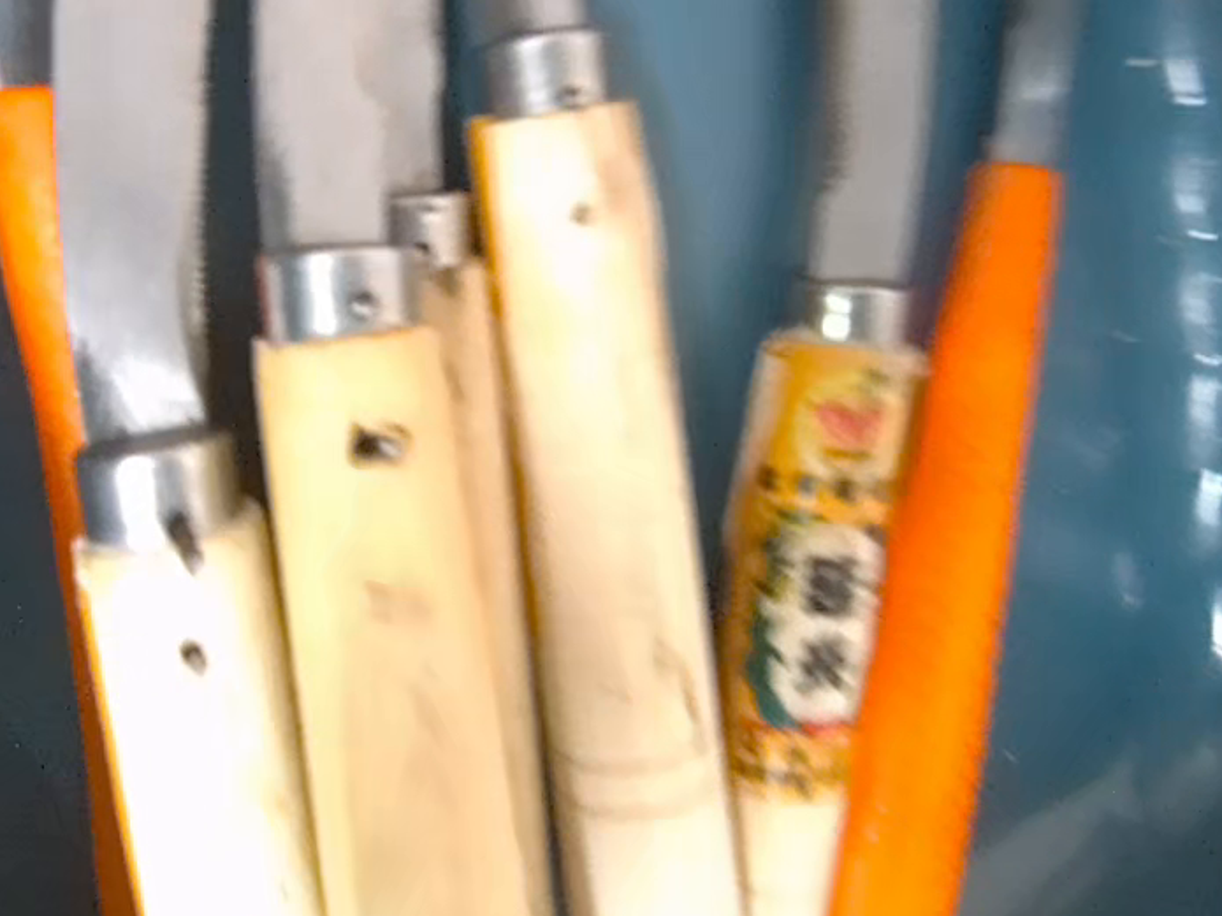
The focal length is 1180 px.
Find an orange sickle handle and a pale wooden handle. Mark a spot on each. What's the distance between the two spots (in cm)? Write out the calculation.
Orange sickle handle: at (948, 545), depth ~ 18.7 cm
Pale wooden handle: at (561, 171), depth ~ 13.7 cm
Difference across the image ~ 7.8 cm
Depth difference = 18.7 - 13.7 = 5.0 cm
Straight-line distance = sqrt(difference across the image**2 + depth difference**2) = sqrt(7.8**2 + 5.0**2) = 9.3 cm
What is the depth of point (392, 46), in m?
0.13
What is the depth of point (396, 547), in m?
0.12
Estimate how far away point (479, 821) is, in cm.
12.6
